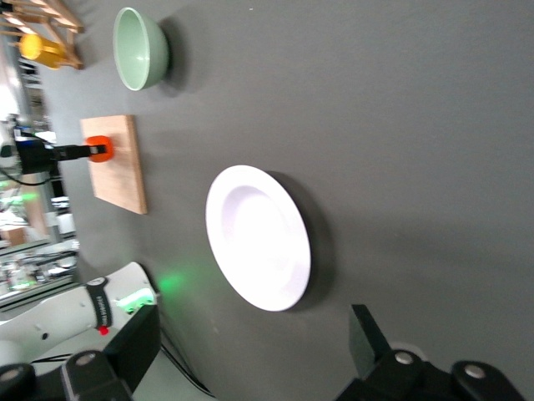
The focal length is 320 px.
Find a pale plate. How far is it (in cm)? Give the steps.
Pixel: (256, 230)
Endpoints: (226, 169), (290, 306)
Span in the image = √((290 − 226)² + (306 − 169)²) = 151 px
Physical span ≈ 21.5 cm
Distance = focal length × physical span ÷ span in the image = 320 × 21.5 ÷ 151 = 45.6 cm
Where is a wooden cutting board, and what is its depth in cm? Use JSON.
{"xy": [115, 177], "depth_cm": 85.6}
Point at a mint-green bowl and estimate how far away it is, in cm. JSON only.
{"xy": [138, 66], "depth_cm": 61.2}
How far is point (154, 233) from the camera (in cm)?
78.5
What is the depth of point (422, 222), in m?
0.324
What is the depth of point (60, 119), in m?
1.148
